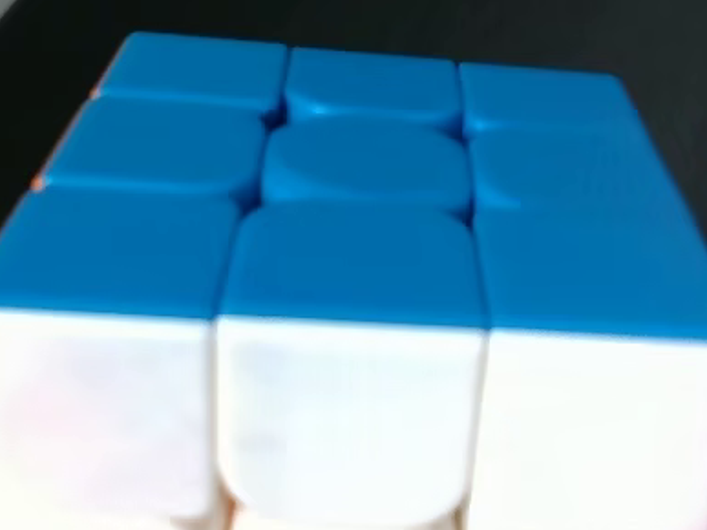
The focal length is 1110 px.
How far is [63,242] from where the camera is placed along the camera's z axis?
0.257 feet

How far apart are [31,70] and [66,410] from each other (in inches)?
16.28

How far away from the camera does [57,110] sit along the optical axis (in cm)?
44.8

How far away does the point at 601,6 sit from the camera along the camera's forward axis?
41.7cm

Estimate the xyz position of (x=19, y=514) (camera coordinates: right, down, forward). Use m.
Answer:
(-0.024, 0.018, 0.081)

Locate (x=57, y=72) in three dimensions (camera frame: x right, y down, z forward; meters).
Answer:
(-0.124, -0.081, 0.458)

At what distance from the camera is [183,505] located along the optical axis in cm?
8.0

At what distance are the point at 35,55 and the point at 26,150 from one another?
0.158 ft

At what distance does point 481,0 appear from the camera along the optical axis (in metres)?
0.428

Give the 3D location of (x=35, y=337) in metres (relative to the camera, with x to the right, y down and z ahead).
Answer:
(-0.021, 0.005, 0.072)

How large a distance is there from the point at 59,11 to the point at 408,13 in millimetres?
155

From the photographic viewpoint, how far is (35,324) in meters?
0.072

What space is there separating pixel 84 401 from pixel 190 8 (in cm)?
40.3

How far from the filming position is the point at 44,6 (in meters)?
0.475

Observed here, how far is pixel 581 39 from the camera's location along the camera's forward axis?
0.413 meters

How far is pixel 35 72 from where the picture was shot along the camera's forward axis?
46.0 cm
